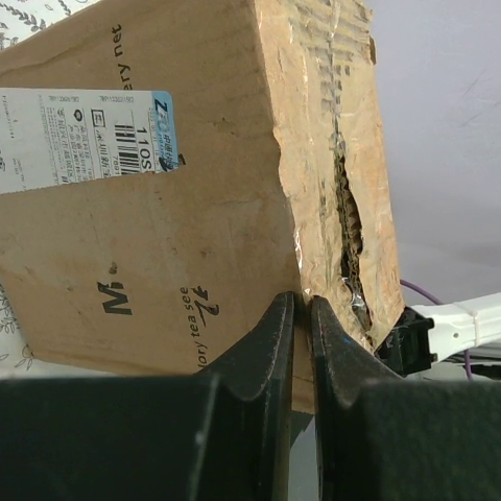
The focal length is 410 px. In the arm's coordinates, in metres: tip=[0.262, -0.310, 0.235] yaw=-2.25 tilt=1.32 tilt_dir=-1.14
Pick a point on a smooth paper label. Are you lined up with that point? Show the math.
Smooth paper label: pixel (47, 136)
Spot straight below the gripper: (178, 306)
Gap right in the image ≈ -0.047 m
Gap up in the image ≈ 0.070 m
Image right, in the arm's axes = (cos(yaw), sin(yaw)) = (cos(-2.25), sin(-2.25)) = (-0.628, -0.778)
Image up, in the arm's axes = (-sin(yaw), cos(yaw)) = (0.778, -0.628)
Move = gap right * image right + gap up * image up = -0.047 * (-0.628, -0.778) + 0.070 * (0.778, -0.628) = (0.084, -0.007) m
New position = tip + move = (0.262, -0.310) + (0.084, -0.007) = (0.346, -0.317) m
Distance to move = sqrt(0.084^2 + (-0.007)^2) = 0.084 m
Lined up (within 0.02 m)? 0.084 >= 0.02, so no
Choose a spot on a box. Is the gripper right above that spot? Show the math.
Box: pixel (275, 208)
Spot straight below the gripper: (178, 306)
Gap right in the image ≈ -0.022 m, after correcting for the viewing angle (in raw pixels, the point is right of the landing spot)
Gap up in the image ≈ 0.029 m
Image right, in the arm's axes = (cos(yaw), sin(yaw)) = (cos(-2.25), sin(-2.25)) = (-0.628, -0.778)
Image up, in the arm's axes = (-sin(yaw), cos(yaw)) = (0.778, -0.628)
Move = gap right * image right + gap up * image up = -0.022 * (-0.628, -0.778) + 0.029 * (0.778, -0.628) = (0.036, -0.001) m
New position = tip + move = (0.262, -0.310) + (0.036, -0.001) = (0.298, -0.311) m
Distance to move = sqrt(0.036^2 + (-0.001)^2) = 0.036 m
Lined up (within 0.02 m)? 0.036 >= 0.02, so no
